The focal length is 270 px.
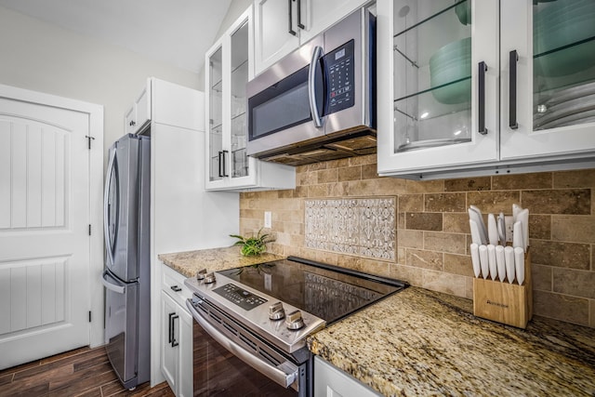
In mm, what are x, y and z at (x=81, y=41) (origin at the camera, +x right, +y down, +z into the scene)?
(-1945, -1414, 2414)

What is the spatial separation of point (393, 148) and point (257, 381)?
92 cm

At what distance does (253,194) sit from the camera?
222 cm

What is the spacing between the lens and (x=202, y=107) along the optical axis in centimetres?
213

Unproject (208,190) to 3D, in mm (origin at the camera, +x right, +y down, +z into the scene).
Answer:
(-691, -65, 2088)

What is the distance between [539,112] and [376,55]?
56cm

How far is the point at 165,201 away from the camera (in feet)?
6.26

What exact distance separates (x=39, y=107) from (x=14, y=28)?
0.62m

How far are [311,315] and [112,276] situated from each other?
6.15ft

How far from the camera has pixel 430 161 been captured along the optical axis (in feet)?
2.77

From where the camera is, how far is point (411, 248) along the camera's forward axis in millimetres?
1214

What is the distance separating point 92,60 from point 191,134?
4.52ft

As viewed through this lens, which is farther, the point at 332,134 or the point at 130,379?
the point at 130,379

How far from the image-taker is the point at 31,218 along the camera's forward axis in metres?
2.19

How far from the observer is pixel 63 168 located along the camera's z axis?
7.64 ft

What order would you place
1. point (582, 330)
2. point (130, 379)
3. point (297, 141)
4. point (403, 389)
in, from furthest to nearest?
1. point (130, 379)
2. point (297, 141)
3. point (582, 330)
4. point (403, 389)

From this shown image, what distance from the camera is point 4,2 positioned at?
82.2 inches

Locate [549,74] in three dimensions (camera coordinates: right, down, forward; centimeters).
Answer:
(65, -32, 69)

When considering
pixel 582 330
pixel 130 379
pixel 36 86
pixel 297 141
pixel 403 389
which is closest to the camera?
pixel 403 389

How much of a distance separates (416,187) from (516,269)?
0.52 metres

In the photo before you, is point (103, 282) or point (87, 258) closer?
point (103, 282)

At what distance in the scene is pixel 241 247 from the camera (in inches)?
85.9

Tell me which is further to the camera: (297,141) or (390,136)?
(297,141)
